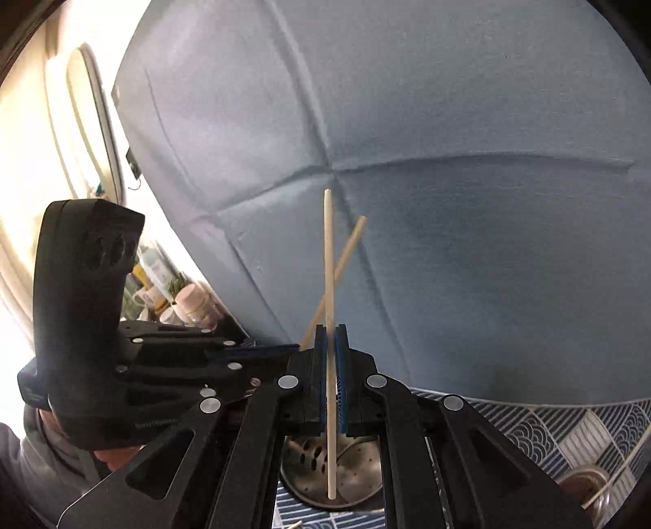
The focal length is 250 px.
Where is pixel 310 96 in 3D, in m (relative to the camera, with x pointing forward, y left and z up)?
(0.131, 0.009, 0.111)

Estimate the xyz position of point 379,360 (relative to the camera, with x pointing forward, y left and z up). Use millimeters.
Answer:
(305, -72, -116)

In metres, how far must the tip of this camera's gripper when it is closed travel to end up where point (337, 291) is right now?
0.121

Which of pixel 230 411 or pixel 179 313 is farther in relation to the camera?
pixel 179 313

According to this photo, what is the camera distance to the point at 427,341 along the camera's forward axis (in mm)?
229

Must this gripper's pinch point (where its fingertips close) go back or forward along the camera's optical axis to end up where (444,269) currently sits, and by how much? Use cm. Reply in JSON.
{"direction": "forward", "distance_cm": 3.6}

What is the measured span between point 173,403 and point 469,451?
108 millimetres

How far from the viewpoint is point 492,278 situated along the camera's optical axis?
0.146m

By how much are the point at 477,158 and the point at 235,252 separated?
291 millimetres

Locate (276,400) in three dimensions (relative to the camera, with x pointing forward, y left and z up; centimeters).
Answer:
(6.7, 1.4, -3.9)

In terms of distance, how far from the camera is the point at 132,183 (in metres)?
0.397

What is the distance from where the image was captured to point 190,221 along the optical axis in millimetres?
335

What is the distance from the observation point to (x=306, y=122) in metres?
0.145

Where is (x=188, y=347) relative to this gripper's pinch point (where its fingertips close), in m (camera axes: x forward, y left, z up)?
(0.003, 0.084, -0.011)

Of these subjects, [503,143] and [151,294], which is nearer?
[503,143]

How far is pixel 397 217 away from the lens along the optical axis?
15.9 cm

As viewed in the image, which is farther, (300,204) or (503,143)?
(300,204)

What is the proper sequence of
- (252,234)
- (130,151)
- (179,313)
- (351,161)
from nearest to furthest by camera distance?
(351,161), (252,234), (130,151), (179,313)

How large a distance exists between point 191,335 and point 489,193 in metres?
0.206

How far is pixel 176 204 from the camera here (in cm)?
32.9

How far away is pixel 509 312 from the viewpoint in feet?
0.503

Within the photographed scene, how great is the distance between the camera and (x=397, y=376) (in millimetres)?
313

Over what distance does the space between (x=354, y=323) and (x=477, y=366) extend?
0.483 feet

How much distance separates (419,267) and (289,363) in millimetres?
126

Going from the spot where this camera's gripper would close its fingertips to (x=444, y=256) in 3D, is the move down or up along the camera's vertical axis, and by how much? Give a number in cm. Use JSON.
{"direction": "up", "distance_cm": 4.6}

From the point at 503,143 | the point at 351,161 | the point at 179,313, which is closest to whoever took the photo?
the point at 503,143

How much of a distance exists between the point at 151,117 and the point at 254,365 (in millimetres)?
331
